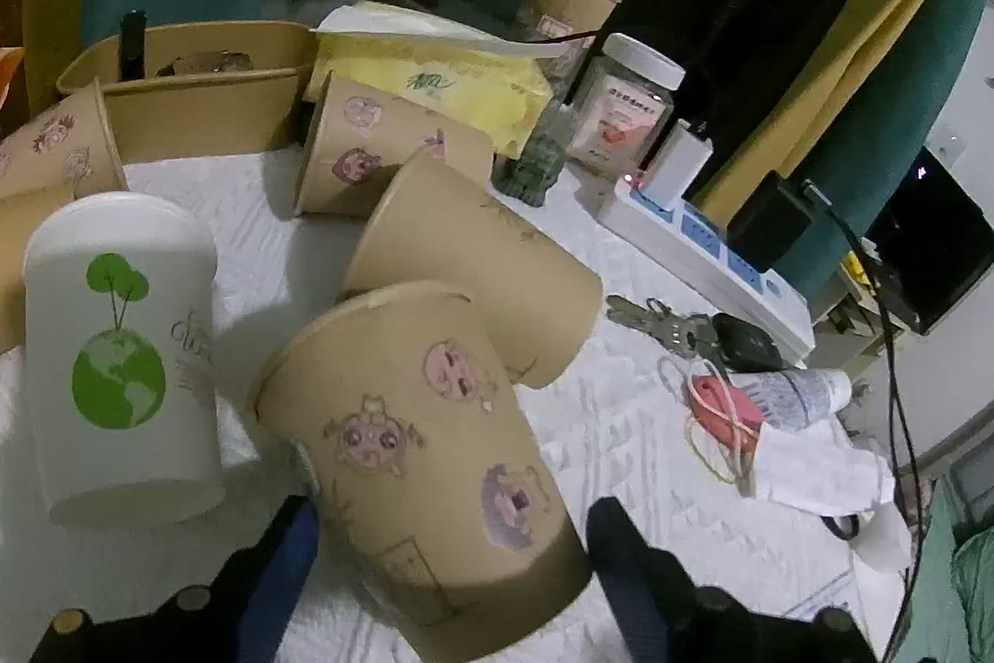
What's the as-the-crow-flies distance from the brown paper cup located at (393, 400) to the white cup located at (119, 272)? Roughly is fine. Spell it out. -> Eight centimetres.
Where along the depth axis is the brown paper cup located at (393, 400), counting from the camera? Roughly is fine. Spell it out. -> Ten centimetres.
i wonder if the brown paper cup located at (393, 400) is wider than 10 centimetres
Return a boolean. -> False
